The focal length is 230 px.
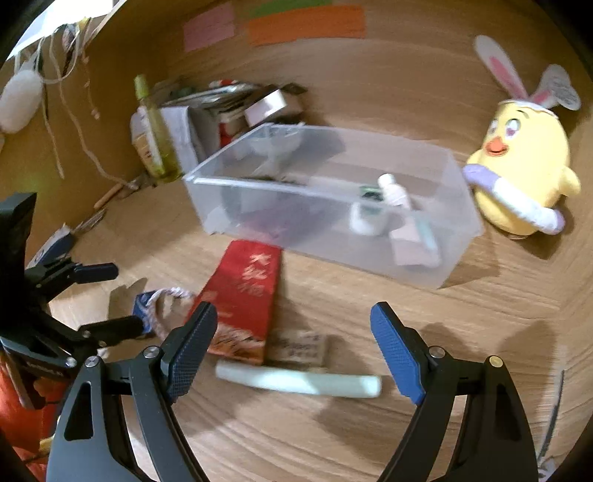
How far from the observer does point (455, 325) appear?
0.144 meters

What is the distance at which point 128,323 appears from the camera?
0.418 feet

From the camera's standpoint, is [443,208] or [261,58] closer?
[443,208]

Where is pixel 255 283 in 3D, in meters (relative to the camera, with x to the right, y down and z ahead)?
(-0.030, 0.031, 0.186)

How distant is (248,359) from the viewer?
0.127 metres

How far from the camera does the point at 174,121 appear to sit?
0.980 ft

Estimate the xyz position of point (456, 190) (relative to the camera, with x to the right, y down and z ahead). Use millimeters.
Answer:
(156, -53, 172)

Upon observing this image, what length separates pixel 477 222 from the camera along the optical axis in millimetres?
121

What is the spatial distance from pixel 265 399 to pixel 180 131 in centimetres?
37.4

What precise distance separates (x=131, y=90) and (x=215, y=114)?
26.9 centimetres

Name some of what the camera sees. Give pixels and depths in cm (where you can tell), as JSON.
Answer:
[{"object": "blue card packet", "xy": [142, 307], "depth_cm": 17.8}, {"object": "green spray bottle", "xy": [153, 129], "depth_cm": 30.6}, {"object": "pale green tube", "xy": [300, 382], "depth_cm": 12.3}, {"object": "small tan label", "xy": [300, 346], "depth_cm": 14.4}, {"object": "clear plastic bin", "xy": [444, 207]}, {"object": "red packet", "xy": [244, 296], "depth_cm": 16.5}]

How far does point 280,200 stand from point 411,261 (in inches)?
4.54

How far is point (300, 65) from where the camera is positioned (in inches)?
11.74

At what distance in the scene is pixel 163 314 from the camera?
0.181m

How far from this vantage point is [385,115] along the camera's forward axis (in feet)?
0.995

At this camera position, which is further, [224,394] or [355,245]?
[355,245]

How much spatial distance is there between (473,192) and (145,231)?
0.465m

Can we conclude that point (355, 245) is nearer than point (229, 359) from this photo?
No
